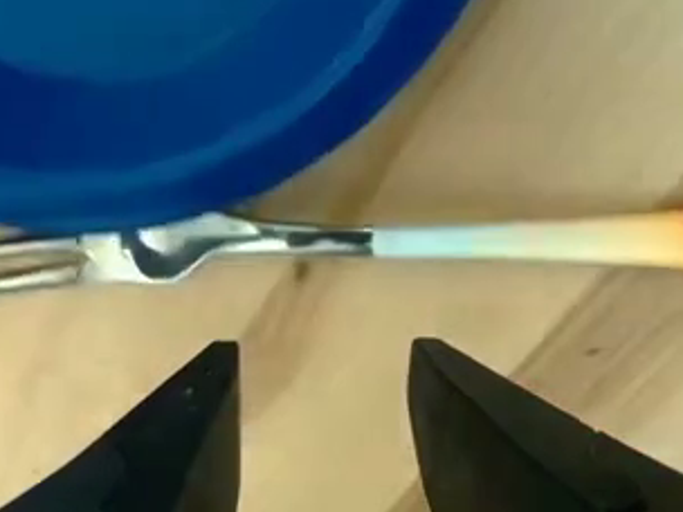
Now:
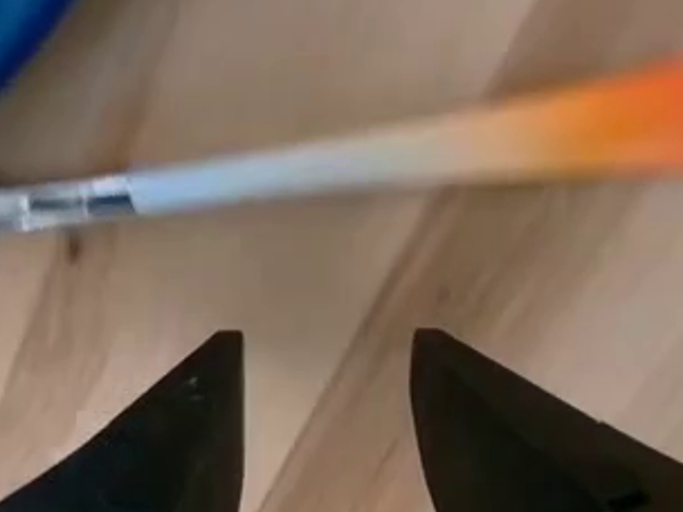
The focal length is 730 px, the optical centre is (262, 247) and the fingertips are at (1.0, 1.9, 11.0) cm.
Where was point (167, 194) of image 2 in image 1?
[400, 243]
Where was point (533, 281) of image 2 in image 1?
[669, 352]
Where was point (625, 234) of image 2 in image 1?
out of view
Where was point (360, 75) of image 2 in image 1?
[558, 176]
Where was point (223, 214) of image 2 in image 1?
[437, 264]
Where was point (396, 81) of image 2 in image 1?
[587, 184]
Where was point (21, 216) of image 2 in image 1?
[269, 243]
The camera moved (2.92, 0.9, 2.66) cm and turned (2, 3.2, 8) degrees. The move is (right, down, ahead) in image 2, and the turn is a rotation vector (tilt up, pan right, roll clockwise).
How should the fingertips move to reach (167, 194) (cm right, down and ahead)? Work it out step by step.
Match in image 1: (400, 243)
Lens distortion: small
Corrected for the turn = (400, 243) rotated by (-2, -3.2, -8) degrees = (358, 252)
Parallax in x = 358 − 167 = 191 px
Pixels from centre = 358 − 262 = 96 px
Depth = (focal length × move right − pixels from centre × move ahead) ÷ parallax = (730 × 2.92 − 96 × 2.66) ÷ 191 = (2131.6 − 255.36) ÷ 191 = 1876.24 ÷ 191 = 9.8 cm
Right of the camera = (x − centre x) × depth ÷ focal length = (167 − 262) × 9.8 ÷ 730 = -1.3 cm
Down from the camera = (y − centre y) × depth ÷ focal length = (194 − 247) × 9.8 ÷ 730 = -0.7 cm
Offset = (right, down, depth) − fingertips = (-1.3, -0.7, 9.8) − (1.0, 1.9, 11.0) = (-2.3, -2.6, -1.2) cm
Between the fingers? no
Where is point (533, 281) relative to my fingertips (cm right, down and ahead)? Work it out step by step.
Match in image 1: (669, 352)
Lens distortion: small
Corrected for the turn = (669, 352) rotated by (-2, -3.2, -8) degrees = (631, 321)
Parallax in x = 631 − 533 = 98 px
Pixels from centre = 631 − 262 = 369 px
Depth = (focal length × move right − pixels from centre × move ahead) ÷ parallax = (730 × 2.92 − 369 × 2.66) ÷ 98 = (2131.6 − 981.54) ÷ 98 = 1150.06 ÷ 98 = 11.7 cm
Right of the camera = (x − centre x) × depth ÷ focal length = (533 − 262) × 11.7 ÷ 730 = 4.3 cm
Down from the camera = (y − centre y) × depth ÷ focal length = (281 − 247) × 11.7 ÷ 730 = 0.5 cm
Offset = (right, down, depth) − fingertips = (4.3, 0.5, 11.7) − (1.0, 1.9, 11.0) = (3.3, -1.4, 0.7) cm
Between the fingers? maybe
